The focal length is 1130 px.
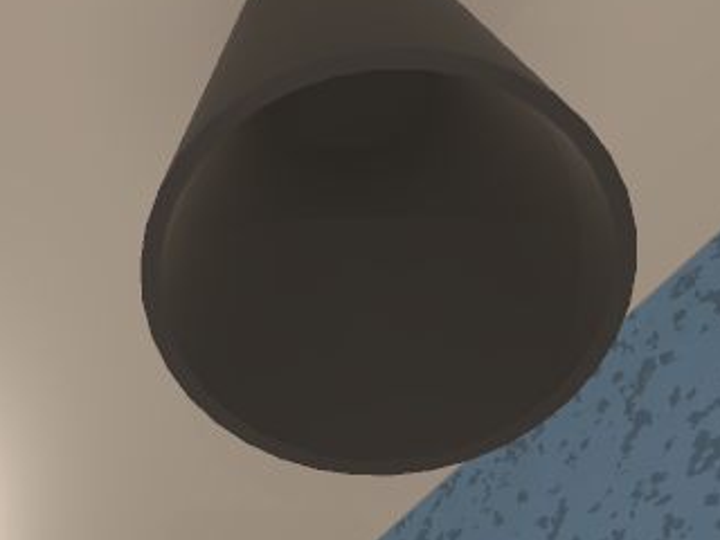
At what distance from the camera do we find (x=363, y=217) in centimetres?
24.4

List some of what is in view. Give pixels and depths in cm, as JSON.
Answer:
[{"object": "cup", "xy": [381, 228], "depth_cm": 24.0}]

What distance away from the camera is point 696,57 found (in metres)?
0.27

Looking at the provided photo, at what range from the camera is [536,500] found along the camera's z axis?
21.69 inches

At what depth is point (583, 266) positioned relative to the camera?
0.18 meters

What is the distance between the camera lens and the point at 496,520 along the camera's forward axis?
22.31 inches

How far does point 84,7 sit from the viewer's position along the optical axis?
25.0cm

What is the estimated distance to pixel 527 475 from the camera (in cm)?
56.7

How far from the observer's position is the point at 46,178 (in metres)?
0.27
